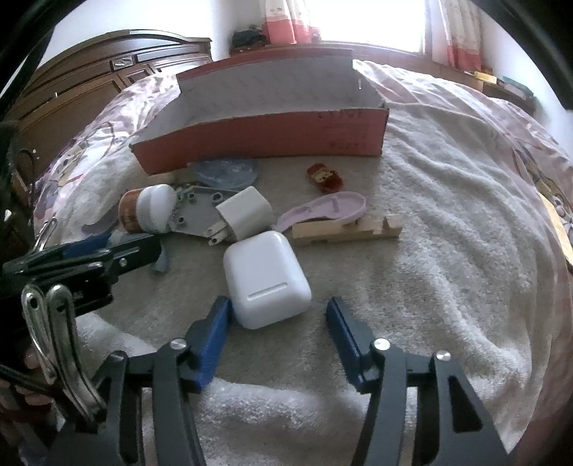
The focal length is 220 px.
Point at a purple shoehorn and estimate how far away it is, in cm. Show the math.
Position in the image: (330, 210)
Edge pixels: (281, 215), (366, 205)
Size in pixels = √((366 − 281)² + (215 − 205)²) = 86 px
Actual size ≈ 6.1 cm
Distance from the camera = focal length × actual size ÷ size in pixels = 220 × 6.1 ÷ 86 = 15.6 cm
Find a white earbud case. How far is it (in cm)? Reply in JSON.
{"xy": [267, 278], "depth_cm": 11.5}
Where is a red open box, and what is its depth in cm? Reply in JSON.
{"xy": [272, 133], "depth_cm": 16.9}
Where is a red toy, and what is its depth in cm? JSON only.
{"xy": [324, 176], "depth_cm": 16.2}
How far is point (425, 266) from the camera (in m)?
0.12
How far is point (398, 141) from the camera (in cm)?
20.2
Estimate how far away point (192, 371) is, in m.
0.07
